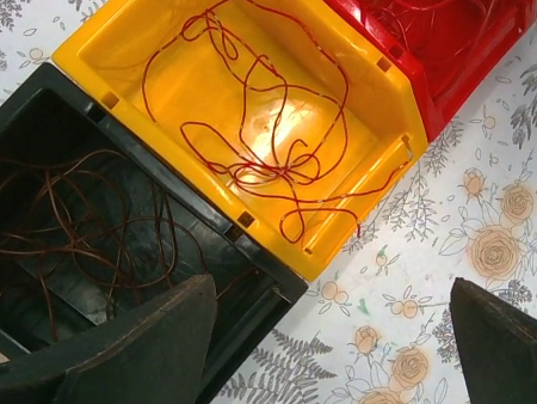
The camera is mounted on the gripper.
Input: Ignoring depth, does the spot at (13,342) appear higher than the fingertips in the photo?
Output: No.
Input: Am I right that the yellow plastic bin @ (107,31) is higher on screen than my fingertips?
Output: Yes.
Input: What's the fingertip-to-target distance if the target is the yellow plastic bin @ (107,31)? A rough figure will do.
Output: 18 centimetres.
